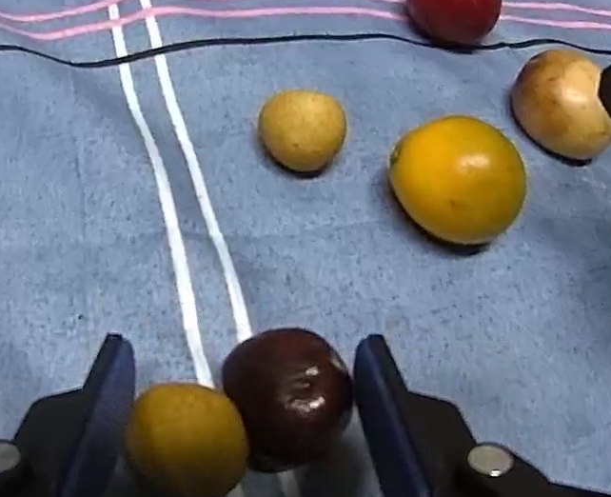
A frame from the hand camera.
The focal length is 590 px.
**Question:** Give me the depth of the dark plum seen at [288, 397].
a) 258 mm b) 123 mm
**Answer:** b

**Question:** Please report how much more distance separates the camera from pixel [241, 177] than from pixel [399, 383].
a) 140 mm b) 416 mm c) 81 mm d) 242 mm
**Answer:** c

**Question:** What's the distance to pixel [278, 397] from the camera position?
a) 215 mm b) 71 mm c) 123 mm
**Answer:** c

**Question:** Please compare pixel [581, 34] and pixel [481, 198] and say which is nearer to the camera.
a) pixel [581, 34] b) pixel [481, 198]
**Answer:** b

